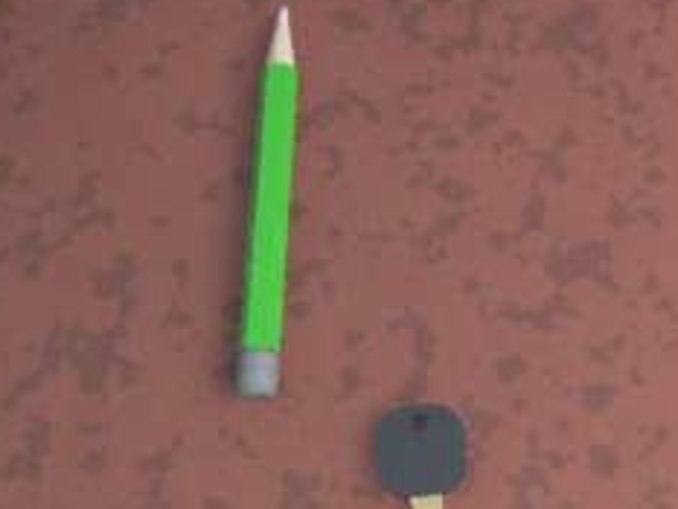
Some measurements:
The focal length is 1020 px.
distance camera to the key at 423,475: 0.25m
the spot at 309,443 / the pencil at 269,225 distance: 0.06m
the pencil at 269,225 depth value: 0.27m
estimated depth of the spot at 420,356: 0.26m
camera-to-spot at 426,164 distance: 0.28m
